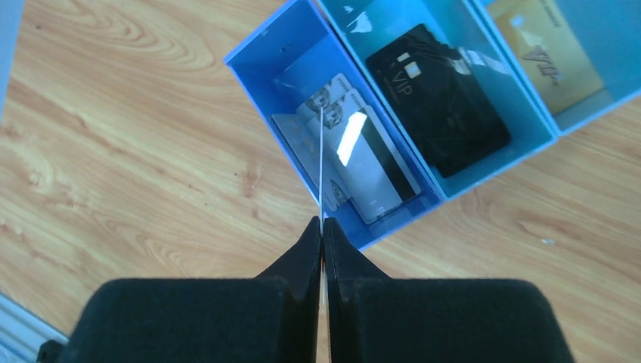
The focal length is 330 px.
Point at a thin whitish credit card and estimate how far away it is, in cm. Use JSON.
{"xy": [337, 87], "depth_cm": 28.2}
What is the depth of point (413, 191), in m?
0.275
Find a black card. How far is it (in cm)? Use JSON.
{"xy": [435, 94], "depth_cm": 26.0}
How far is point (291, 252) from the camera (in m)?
0.098
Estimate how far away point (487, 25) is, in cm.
19.4
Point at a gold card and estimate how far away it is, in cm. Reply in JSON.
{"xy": [531, 22], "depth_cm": 24.3}
